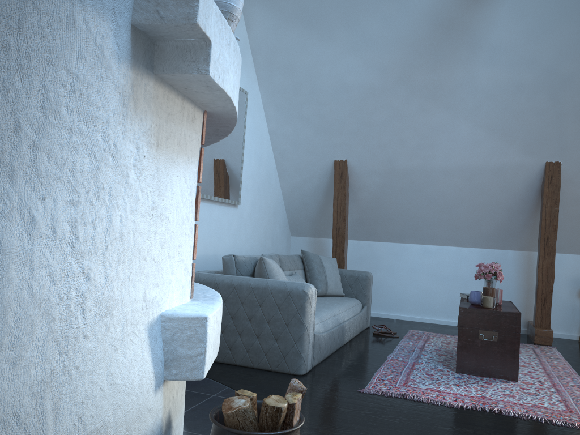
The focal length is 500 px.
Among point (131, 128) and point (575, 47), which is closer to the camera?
point (131, 128)

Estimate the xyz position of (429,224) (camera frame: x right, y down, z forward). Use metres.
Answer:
(1.67, 0.08, 6.02)

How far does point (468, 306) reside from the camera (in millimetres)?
3874

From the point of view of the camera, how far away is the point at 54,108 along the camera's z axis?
1151 millimetres

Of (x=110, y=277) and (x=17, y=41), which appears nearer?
(x=17, y=41)

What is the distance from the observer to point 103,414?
122 centimetres

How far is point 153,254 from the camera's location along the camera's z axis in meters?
1.53

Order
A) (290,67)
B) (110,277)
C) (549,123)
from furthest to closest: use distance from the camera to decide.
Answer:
(290,67), (549,123), (110,277)

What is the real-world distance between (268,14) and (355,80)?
1.10m

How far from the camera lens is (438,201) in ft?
19.0

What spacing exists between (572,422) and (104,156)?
2.83 meters

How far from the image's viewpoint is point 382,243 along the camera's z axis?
6408 mm

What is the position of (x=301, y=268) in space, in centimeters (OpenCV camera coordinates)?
(11, 53, 518)

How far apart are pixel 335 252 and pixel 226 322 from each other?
265 cm

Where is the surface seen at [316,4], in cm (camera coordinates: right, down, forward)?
(26, -206, 485)

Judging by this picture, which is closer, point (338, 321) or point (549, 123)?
point (338, 321)

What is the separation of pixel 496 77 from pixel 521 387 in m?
2.84

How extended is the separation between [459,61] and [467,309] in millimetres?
2421

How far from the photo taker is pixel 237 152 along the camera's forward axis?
508cm

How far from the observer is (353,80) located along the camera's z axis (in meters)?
5.20

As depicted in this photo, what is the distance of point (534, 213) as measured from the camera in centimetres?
551

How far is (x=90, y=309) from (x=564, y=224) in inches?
216

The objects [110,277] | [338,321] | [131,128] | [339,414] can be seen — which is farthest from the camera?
[338,321]
